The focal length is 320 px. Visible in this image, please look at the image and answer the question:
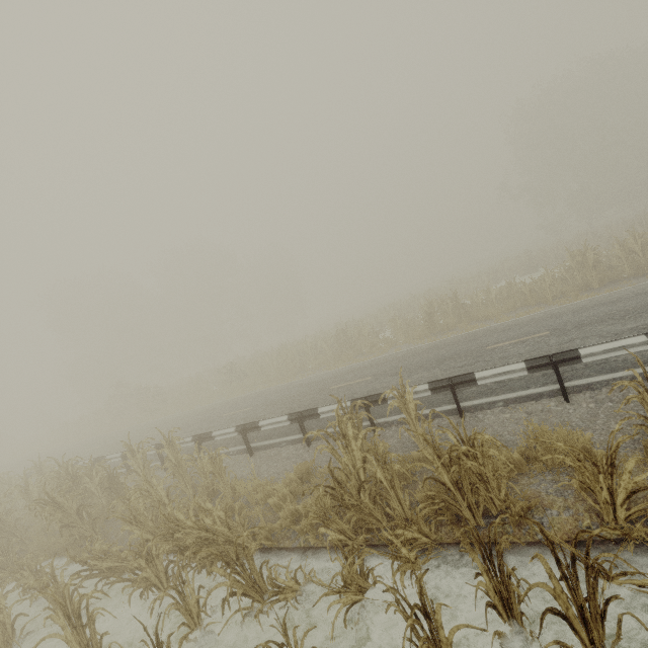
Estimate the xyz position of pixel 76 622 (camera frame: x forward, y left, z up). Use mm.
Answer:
(4738, 3620, -4361)

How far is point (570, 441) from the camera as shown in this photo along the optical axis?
4.76 meters

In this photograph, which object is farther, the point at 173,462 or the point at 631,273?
the point at 631,273

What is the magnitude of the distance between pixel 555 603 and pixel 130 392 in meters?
32.0

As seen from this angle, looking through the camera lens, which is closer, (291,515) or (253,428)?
(291,515)

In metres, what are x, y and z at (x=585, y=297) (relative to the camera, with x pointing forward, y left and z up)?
(12.29, -9.93, 1.02)

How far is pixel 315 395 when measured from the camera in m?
12.7

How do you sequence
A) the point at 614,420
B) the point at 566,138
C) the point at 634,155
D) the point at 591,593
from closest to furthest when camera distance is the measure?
the point at 591,593
the point at 614,420
the point at 566,138
the point at 634,155

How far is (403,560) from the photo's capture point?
13.6 ft

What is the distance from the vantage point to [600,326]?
345 inches

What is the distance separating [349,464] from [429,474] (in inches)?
66.8

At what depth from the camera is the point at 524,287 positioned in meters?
15.0

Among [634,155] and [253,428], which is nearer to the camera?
[253,428]

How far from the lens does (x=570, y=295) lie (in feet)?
47.2

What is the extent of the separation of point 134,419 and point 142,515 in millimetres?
24177

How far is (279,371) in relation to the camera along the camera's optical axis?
66.8ft

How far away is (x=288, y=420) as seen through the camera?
927cm

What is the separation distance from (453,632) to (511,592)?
2.56 feet

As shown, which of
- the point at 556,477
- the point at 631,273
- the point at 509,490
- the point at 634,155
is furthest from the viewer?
the point at 634,155
